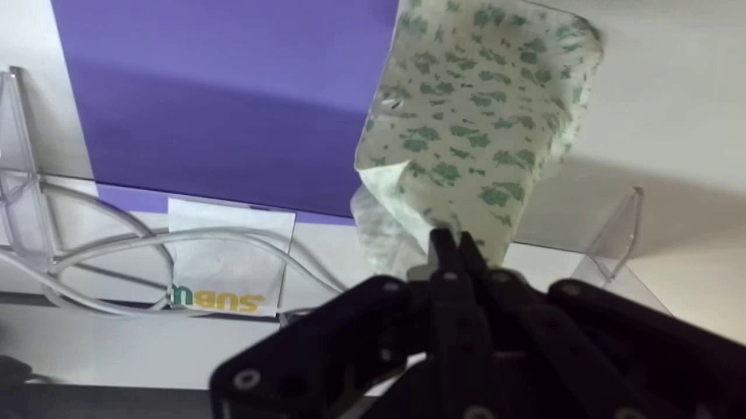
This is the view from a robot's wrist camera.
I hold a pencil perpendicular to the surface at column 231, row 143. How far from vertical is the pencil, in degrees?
0

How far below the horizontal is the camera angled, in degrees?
54

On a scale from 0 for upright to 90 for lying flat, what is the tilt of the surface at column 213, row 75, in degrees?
89

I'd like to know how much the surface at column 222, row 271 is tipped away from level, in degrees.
3

